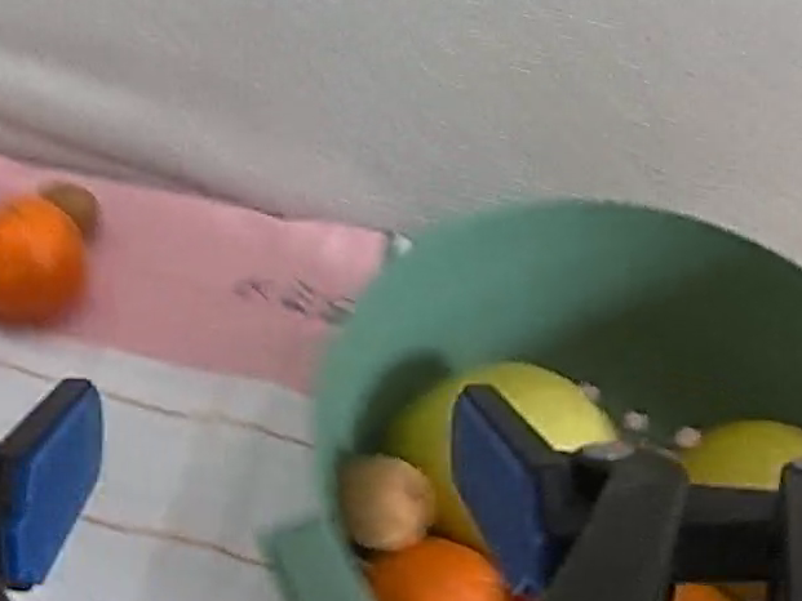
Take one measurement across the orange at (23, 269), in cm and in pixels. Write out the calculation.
True size ~ 4.5 cm
Edge pixels: (23, 197), (23, 324)
Size in the image = 324 - 197 = 127 px
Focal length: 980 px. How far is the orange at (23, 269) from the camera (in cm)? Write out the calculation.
Depth = focal length * true size / size in the image = 980 * 4.5 / 127 = 34.7 cm
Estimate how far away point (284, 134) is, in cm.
43.0
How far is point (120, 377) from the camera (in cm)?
33.0
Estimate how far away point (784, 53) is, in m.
0.377
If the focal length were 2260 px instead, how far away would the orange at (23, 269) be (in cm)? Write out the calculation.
Depth = focal length * true size / size in the image = 2260 * 4.5 / 127 = 80.1 cm
